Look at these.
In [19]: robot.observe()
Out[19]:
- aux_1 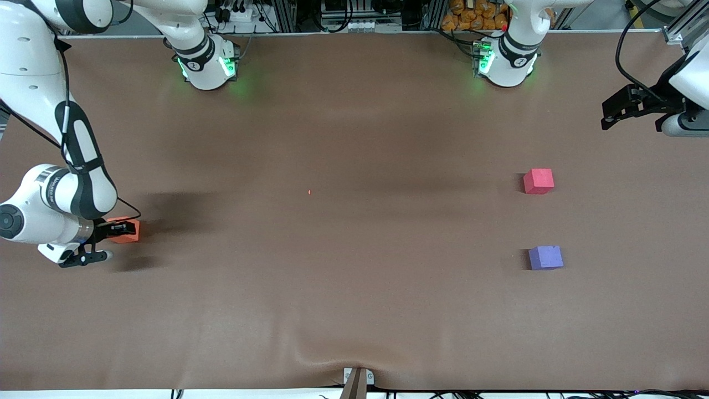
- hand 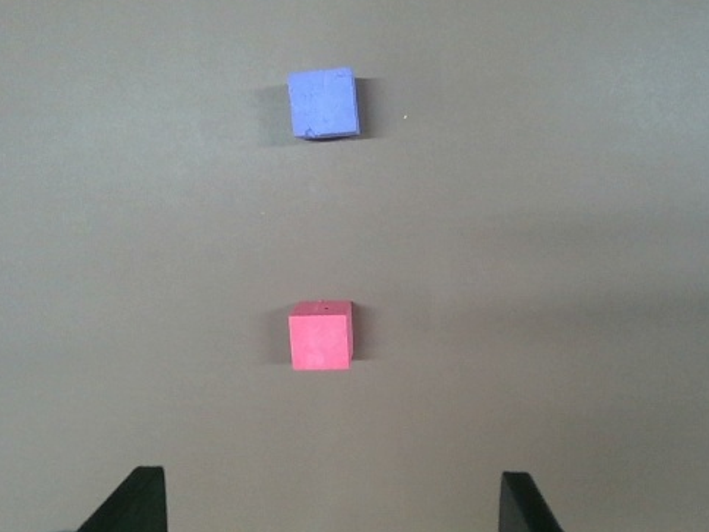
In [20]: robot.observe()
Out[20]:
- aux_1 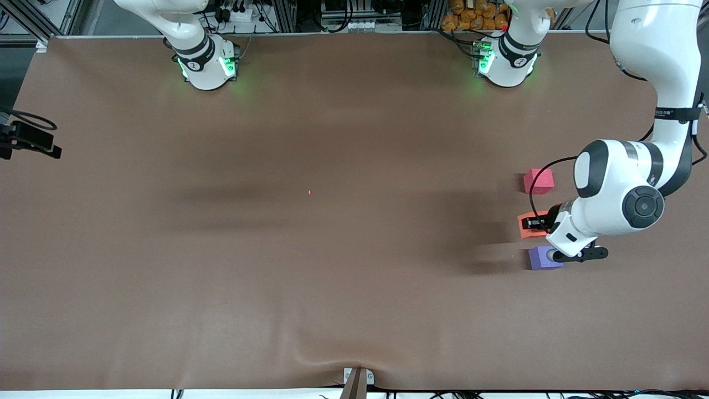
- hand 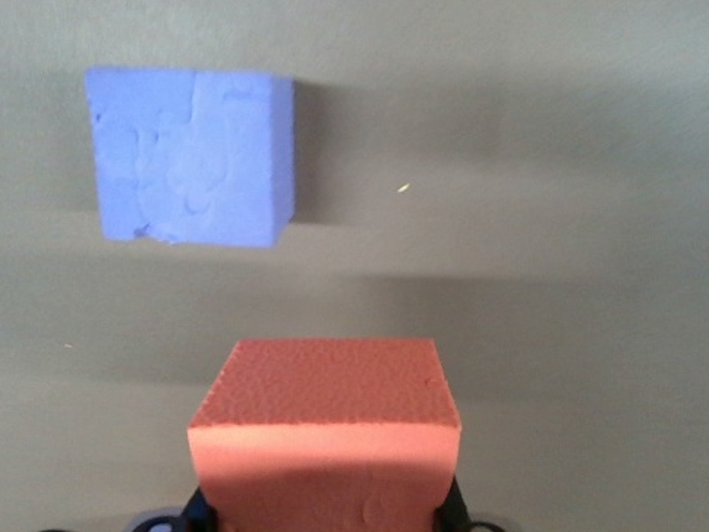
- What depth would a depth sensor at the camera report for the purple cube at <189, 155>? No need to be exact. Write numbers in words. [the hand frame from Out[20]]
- Seven inches
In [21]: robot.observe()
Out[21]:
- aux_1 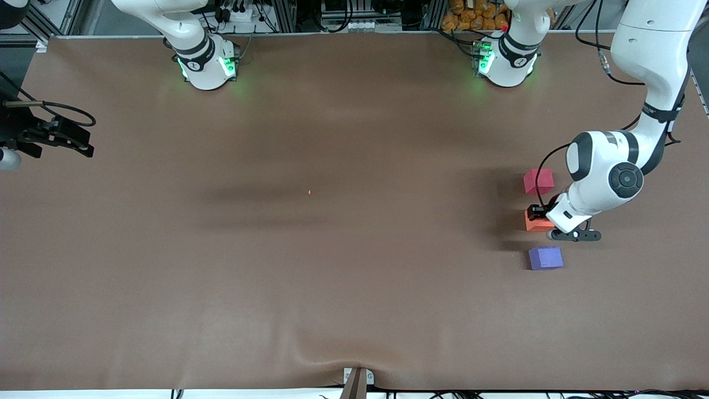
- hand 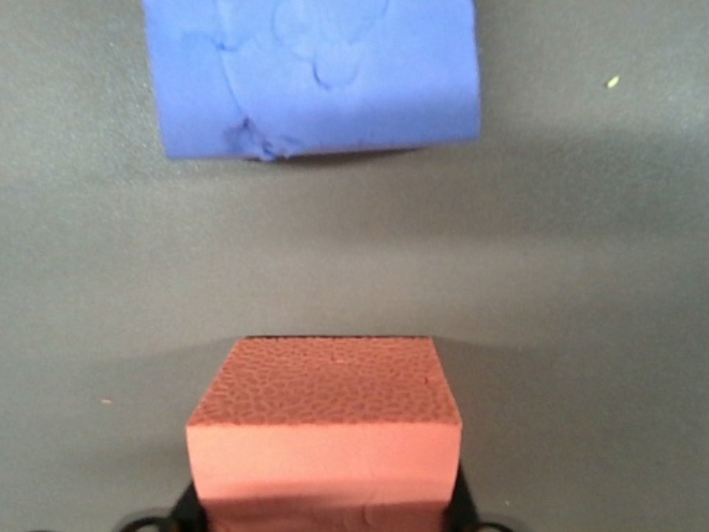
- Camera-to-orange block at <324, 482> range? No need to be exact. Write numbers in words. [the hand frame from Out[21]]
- Five inches
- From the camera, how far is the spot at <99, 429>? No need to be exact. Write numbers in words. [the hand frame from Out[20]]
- Eleven inches
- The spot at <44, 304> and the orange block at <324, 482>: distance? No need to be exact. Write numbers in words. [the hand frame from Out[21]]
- Four inches
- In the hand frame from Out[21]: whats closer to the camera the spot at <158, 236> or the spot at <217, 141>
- The spot at <217, 141>
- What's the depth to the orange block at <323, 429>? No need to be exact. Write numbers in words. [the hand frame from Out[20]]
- Five inches
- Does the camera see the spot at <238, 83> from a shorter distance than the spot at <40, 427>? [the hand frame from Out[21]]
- Yes
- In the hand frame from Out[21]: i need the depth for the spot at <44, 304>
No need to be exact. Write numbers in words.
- Seven inches
